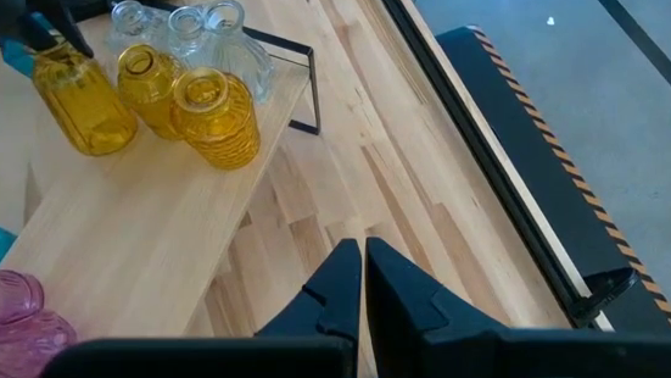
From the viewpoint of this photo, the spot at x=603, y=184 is 1.44 m away.
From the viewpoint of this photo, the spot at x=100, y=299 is 0.35 m away.
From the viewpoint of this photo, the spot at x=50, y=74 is 0.33 m away.
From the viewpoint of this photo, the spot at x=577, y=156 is 1.48 m away.
